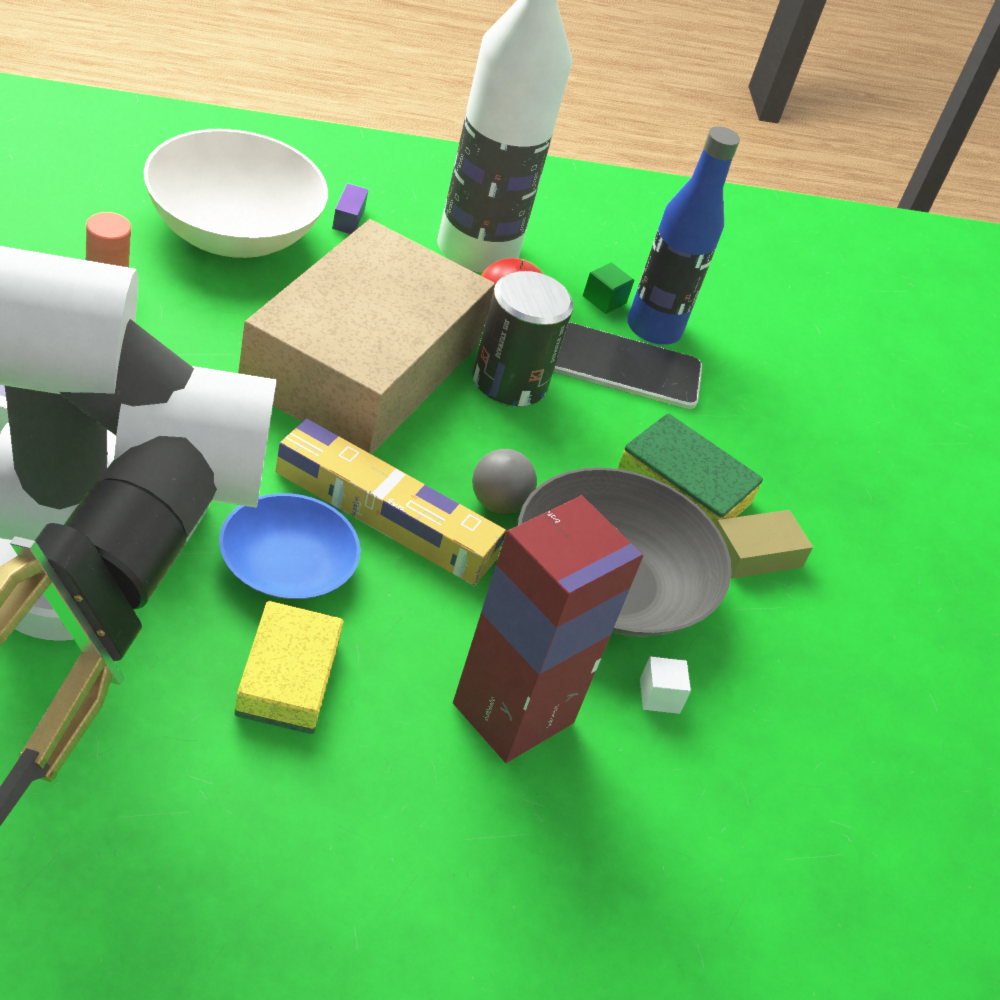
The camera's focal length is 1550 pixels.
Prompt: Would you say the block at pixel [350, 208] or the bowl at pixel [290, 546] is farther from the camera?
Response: the block

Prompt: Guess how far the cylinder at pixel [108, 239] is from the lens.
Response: around 1.42 m

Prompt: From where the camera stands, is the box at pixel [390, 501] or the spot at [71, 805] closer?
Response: the spot at [71, 805]

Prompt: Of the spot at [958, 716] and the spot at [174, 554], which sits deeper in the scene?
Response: the spot at [958, 716]

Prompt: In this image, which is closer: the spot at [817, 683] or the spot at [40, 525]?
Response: the spot at [40, 525]

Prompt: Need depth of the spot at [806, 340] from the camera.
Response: around 1.64 m

